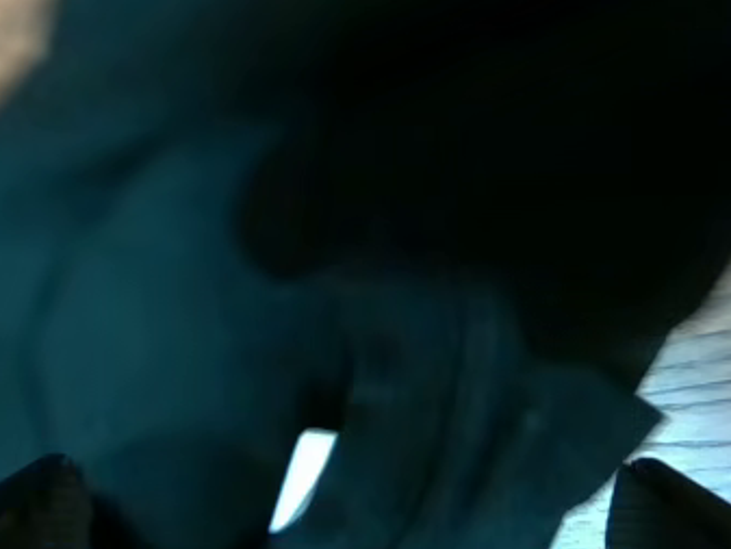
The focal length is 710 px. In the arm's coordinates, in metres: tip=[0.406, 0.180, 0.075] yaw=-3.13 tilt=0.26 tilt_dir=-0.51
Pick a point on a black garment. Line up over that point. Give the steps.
Black garment: pixel (345, 198)
Where the gripper would land: (421, 289)
Gap right in the image ≈ -0.019 m
Gap up in the image ≈ 0.020 m
Image right, in the arm's axes = (cos(yaw), sin(yaw)) = (cos(-3.13), sin(-3.13)) = (-1.000, -0.012)
Image up, in the arm's axes = (-sin(yaw), cos(yaw)) = (0.012, -1.000)
Move = gap right × image right + gap up × image up = -0.019 × (-1.000, -0.012) + 0.020 × (0.012, -1.000) = (0.019, -0.020) m
New position = tip + move = (0.406, 0.180) + (0.019, -0.020) = (0.425, 0.160) m
Distance to move = √(0.019² + (-0.020)²) = 0.028 m
Lined up before the move (within 0.02 m)? 0.028 ≥ 0.02, so no
